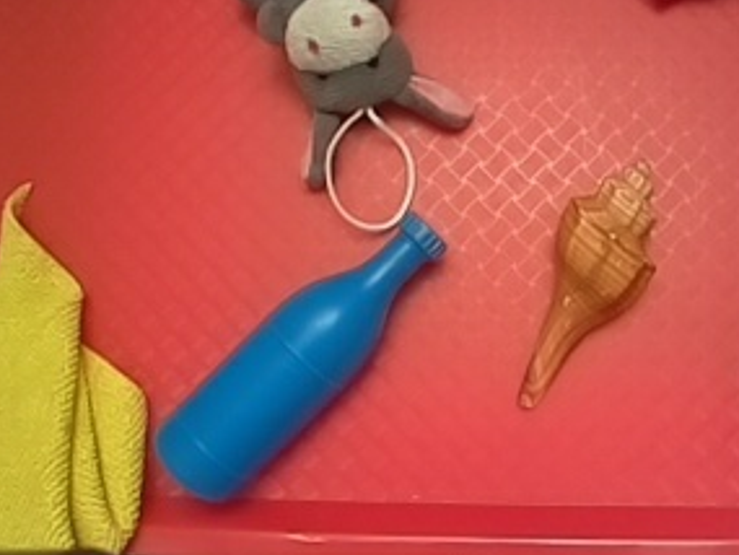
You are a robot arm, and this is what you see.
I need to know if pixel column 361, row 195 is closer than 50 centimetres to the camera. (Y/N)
Y
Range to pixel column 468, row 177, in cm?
Roughly 32.8 centimetres
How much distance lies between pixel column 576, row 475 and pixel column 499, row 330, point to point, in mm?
Roughly 61 millimetres
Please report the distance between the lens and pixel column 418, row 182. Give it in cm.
Roughly 33.0 centimetres
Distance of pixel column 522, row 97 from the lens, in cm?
Roughly 32.8 centimetres
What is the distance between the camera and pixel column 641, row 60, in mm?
Roughly 324 millimetres
